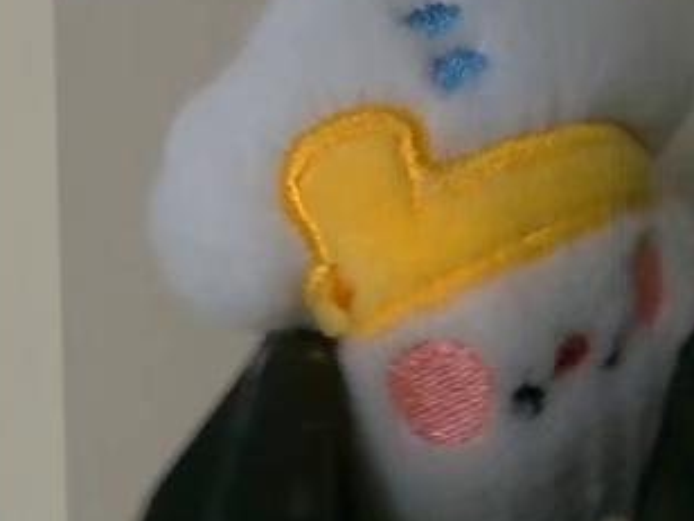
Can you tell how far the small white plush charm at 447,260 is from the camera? 7.3 cm
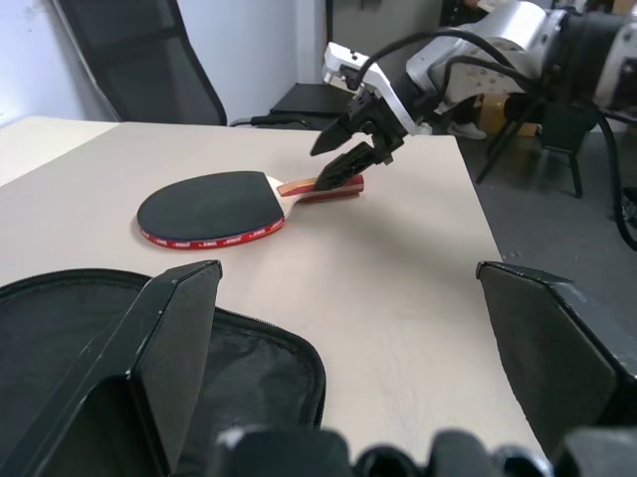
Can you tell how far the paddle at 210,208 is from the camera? 42.9 cm
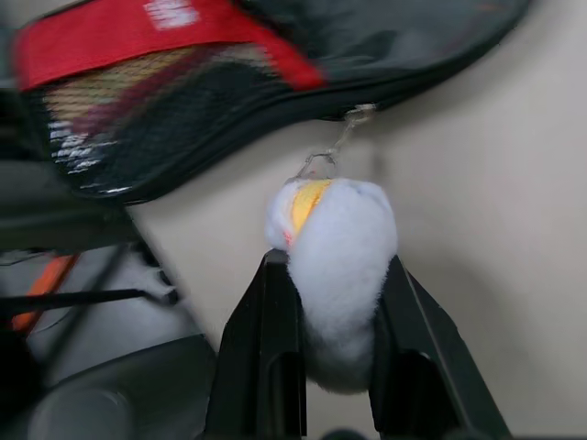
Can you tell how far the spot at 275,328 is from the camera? 6.0 cm
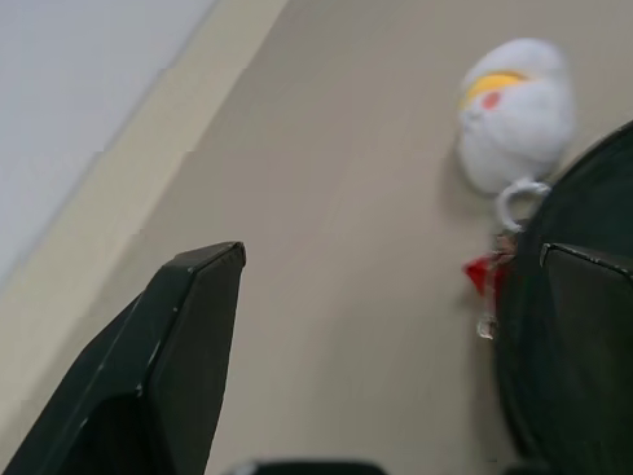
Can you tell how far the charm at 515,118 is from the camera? 20.8 cm
